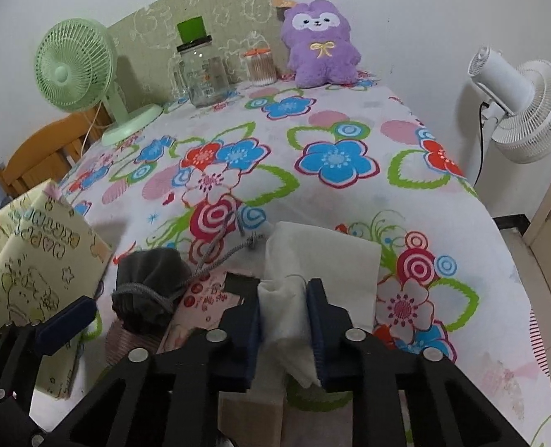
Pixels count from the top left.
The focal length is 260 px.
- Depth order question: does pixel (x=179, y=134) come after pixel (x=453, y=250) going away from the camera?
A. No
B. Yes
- B
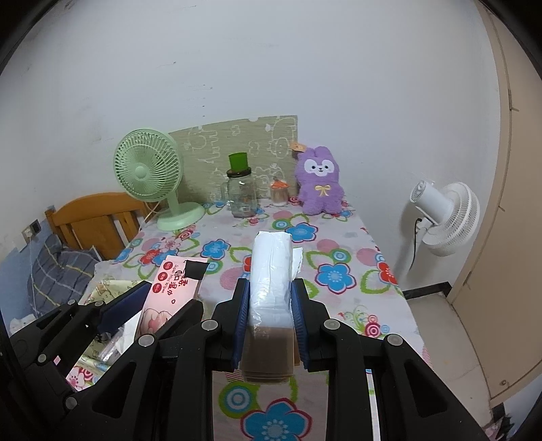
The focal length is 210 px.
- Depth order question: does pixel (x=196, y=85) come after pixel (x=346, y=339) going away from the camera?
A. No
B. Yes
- B
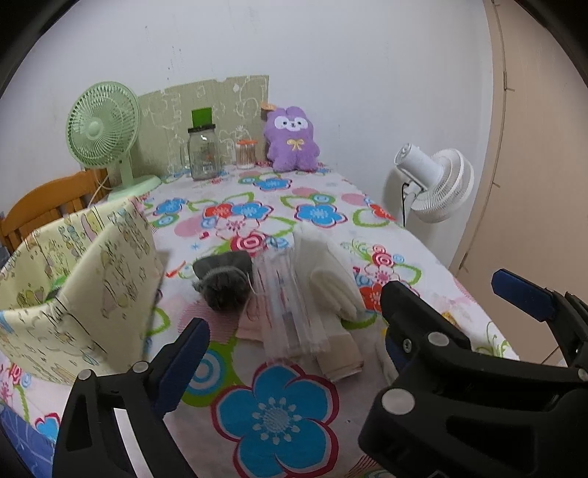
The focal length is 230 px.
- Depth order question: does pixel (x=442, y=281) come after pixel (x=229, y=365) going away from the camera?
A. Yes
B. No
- A
